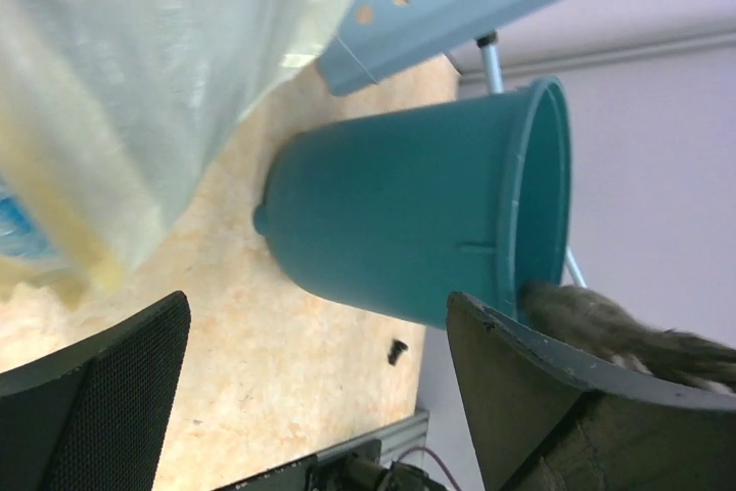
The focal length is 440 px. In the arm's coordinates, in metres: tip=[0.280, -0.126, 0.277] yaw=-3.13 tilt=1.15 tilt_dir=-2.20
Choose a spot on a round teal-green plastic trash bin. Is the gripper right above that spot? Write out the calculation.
Round teal-green plastic trash bin: at (411, 212)
Going straight down, the gripper lands at: (20, 262)
Gap right in the image ≈ 0.209 m
Gap up in the image ≈ 0.037 m
Image right, in the arm's axes = (cos(yaw), sin(yaw)) = (cos(-3.13), sin(-3.13)) = (-1.000, -0.012)
Image up, in the arm's axes = (-sin(yaw), cos(yaw)) = (0.012, -1.000)
Move = gap right * image right + gap up * image up = 0.209 * (-1.000, -0.012) + 0.037 * (0.012, -1.000) = (-0.209, -0.040) m
Goal = tip + move = (0.280, -0.126) + (-0.209, -0.040) = (0.071, -0.166) m
Length of the move = sqrt((-0.209)^2 + (-0.040)^2) = 0.213 m
Lined up (within 0.02 m)? 0.213 >= 0.02, so no
